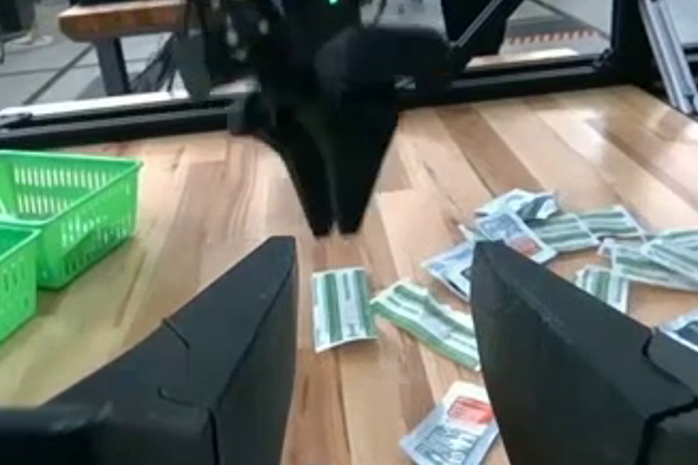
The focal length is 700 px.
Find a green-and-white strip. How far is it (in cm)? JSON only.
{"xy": [341, 316], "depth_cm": 41.9}
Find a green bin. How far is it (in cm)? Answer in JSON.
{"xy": [95, 202], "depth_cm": 49.4}
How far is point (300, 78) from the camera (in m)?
0.39
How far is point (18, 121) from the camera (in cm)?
81.7
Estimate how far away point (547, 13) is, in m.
4.91
